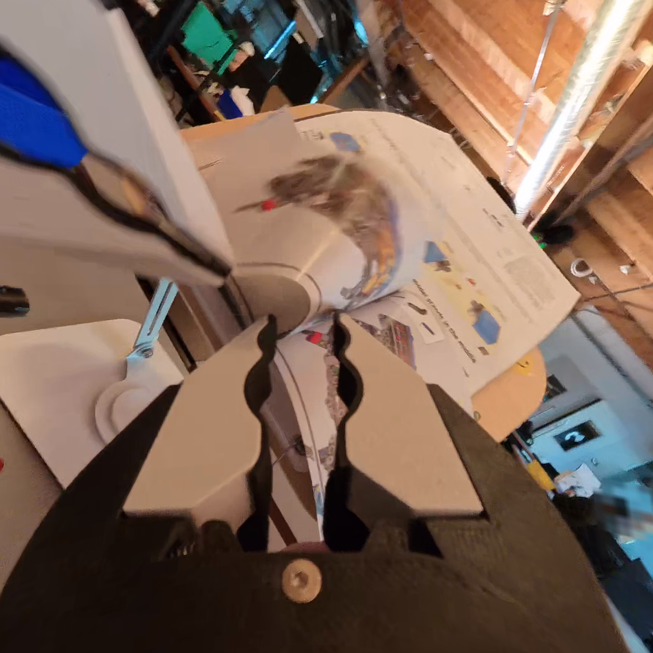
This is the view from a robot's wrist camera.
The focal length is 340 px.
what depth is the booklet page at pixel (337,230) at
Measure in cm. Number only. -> 16.9
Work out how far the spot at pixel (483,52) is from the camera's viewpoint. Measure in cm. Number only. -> 480.9
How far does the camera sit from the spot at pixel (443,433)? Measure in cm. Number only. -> 7.9
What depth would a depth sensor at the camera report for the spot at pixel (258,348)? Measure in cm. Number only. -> 10.7
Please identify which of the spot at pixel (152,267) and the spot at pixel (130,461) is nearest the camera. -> spot at pixel (130,461)
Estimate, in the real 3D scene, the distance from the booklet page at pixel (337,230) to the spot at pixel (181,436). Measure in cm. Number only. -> 12.5
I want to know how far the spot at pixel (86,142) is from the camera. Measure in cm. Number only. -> 7.5
